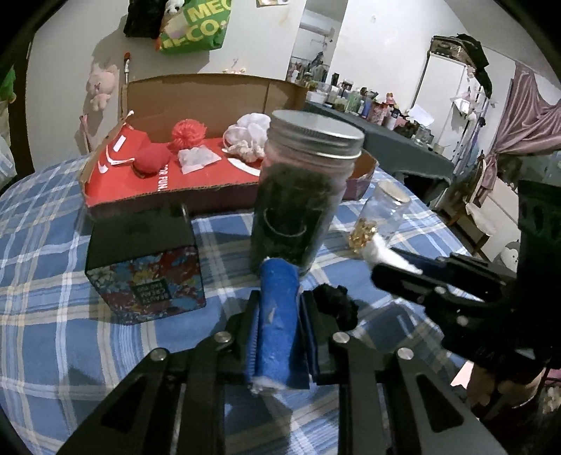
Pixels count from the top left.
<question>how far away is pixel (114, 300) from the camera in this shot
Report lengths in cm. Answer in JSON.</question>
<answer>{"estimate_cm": 9.9}</answer>
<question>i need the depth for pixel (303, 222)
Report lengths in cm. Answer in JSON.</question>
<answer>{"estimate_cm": 13.1}</answer>
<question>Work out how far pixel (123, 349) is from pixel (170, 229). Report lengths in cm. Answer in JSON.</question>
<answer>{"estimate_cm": 9.4}</answer>
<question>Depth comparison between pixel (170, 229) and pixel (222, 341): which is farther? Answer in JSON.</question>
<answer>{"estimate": "pixel (170, 229)"}</answer>
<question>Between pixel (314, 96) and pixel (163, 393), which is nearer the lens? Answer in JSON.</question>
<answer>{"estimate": "pixel (163, 393)"}</answer>
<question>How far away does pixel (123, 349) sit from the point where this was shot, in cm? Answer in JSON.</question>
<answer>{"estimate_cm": 10.5}</answer>
